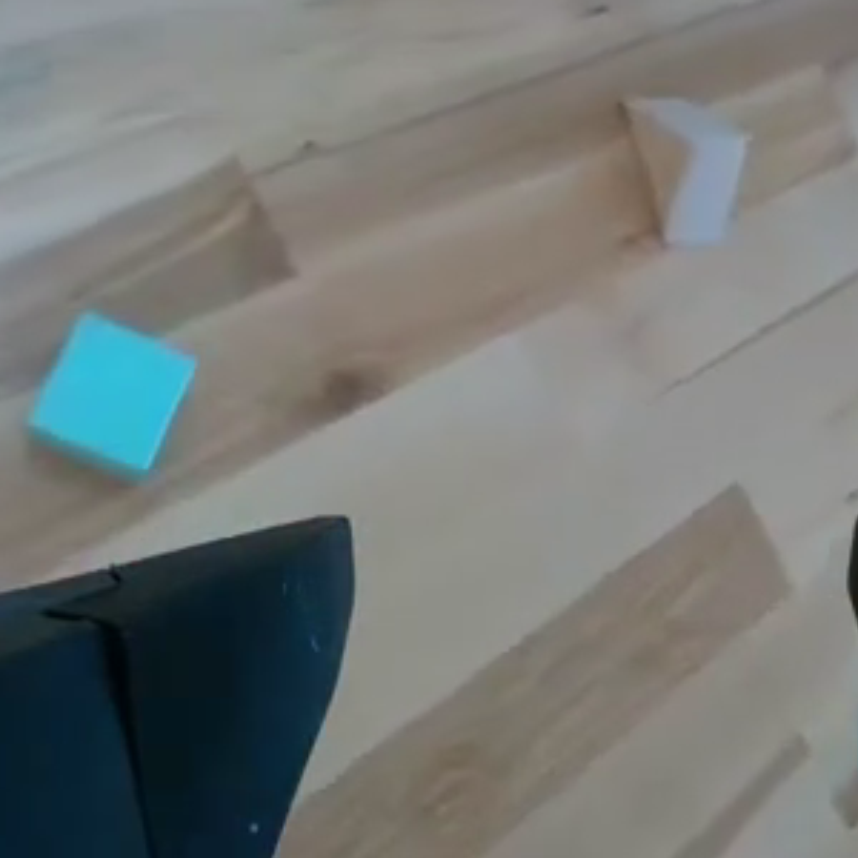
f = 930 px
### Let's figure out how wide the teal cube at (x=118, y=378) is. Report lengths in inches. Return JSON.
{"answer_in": 1}

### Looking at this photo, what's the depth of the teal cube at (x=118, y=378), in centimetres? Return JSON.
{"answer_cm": 22}

